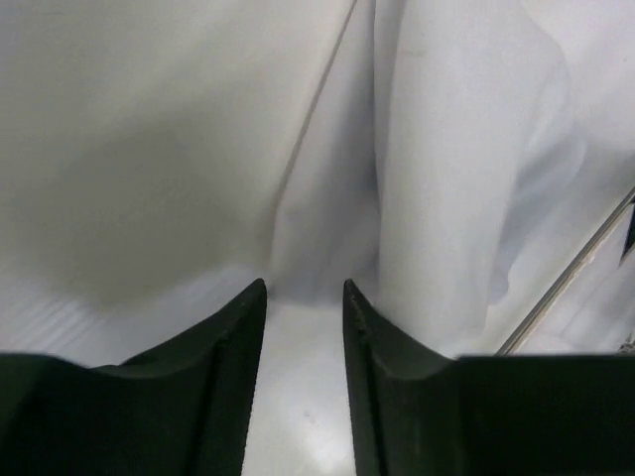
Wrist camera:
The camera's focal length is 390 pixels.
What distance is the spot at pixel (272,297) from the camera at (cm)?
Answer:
17.5 cm.
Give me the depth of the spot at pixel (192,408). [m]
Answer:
0.066 m.
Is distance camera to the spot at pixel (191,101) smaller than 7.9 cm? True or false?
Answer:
False.
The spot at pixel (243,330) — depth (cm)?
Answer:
10.7 cm.
